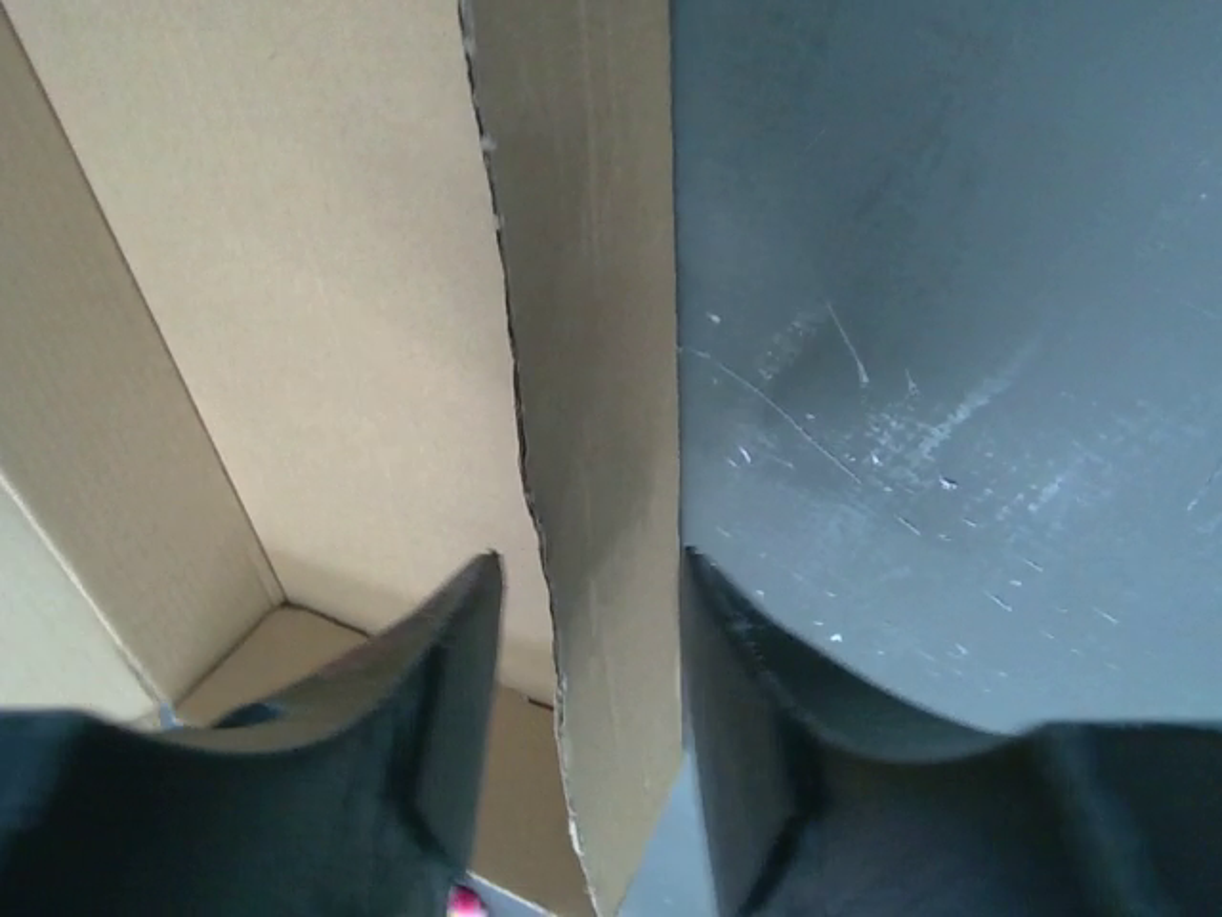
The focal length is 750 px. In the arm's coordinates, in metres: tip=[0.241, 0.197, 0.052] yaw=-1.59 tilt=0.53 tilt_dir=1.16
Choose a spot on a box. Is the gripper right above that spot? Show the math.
Box: pixel (273, 415)
Going straight down, the gripper lands at: (601, 554)
Error right in the image ≈ -0.136 m
Error up in the image ≈ -0.031 m (measured in the arm's xy plane; from this camera angle, the point appears above the landing spot)
Image right, in the arm's axes = (cos(yaw), sin(yaw)) = (cos(-1.59), sin(-1.59)) = (-0.019, -1.000)
Image up, in the arm's axes = (-sin(yaw), cos(yaw)) = (1.000, -0.019)
Move = error right × image right + error up × image up = -0.136 × (-0.019, -1.000) + (-0.031) × (1.000, -0.019) = (-0.028, 0.137) m
Target = tip + move = (0.241, 0.197) + (-0.028, 0.137) = (0.213, 0.334) m
Length of the move = √((-0.028)² + 0.137²) = 0.140 m
Lined up (within 0.02 m)? 0.140 ≥ 0.02, so no
